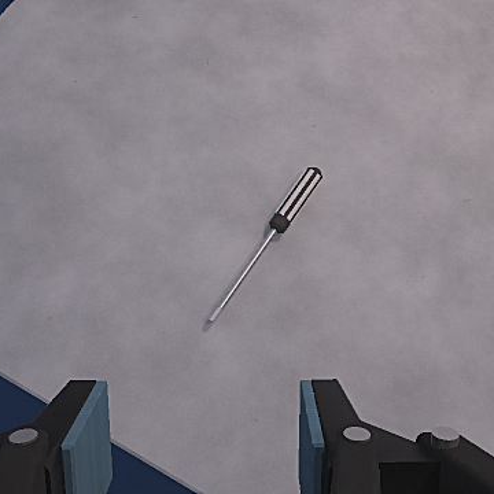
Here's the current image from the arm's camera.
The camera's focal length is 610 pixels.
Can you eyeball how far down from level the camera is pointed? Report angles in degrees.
70 degrees.
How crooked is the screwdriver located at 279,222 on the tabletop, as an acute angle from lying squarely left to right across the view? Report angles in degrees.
56 degrees.
